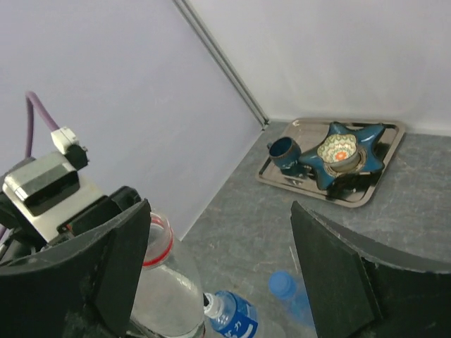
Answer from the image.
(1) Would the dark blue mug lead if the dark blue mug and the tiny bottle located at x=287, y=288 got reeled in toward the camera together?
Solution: No.
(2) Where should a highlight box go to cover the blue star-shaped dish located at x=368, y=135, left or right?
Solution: Right.
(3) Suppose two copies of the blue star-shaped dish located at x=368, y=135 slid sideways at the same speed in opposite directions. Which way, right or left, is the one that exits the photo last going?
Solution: Left.
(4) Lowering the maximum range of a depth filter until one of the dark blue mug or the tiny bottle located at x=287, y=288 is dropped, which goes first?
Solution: The dark blue mug.
